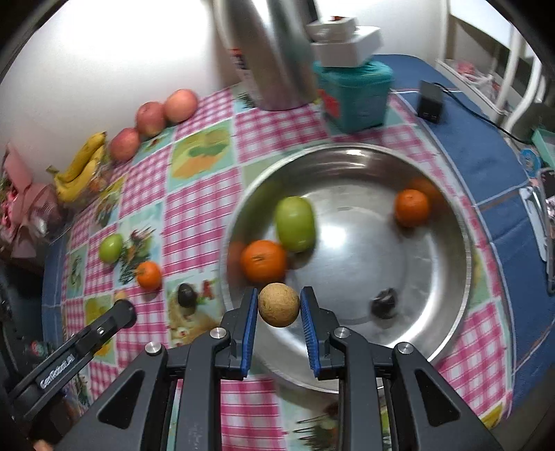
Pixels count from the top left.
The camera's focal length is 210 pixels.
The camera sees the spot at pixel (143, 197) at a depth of 0.300 meters.
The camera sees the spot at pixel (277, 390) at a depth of 0.163 meters.
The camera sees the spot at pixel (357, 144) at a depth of 0.192 meters.
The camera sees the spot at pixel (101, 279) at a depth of 0.276 meters.
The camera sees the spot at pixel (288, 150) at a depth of 0.253 meters.
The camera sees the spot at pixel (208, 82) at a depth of 0.344 meters.
